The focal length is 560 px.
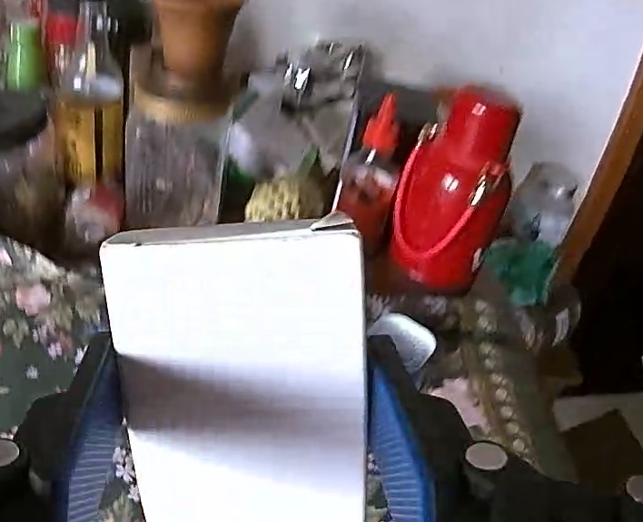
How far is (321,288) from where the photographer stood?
10.5 cm

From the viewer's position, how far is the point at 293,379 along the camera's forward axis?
10.6cm

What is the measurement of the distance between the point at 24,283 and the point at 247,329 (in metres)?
0.43

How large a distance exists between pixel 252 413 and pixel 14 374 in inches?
14.04

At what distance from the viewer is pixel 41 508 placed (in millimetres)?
67

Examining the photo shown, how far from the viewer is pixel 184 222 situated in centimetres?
53.7

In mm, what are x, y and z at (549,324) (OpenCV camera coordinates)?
(363, 105, 831)

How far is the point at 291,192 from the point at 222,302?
43.9cm

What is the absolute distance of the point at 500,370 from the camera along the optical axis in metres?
0.49

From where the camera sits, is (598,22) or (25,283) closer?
(25,283)

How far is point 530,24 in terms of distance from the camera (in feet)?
2.41

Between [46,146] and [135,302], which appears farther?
[46,146]

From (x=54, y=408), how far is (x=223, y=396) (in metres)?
0.03

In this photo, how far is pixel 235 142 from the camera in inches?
23.28

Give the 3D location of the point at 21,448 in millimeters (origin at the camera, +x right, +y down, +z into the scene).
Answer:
(-45, 31, 75)

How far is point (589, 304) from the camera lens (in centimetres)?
184.5

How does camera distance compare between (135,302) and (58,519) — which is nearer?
(58,519)

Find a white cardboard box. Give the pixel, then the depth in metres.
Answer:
[244, 441], 0.109 metres
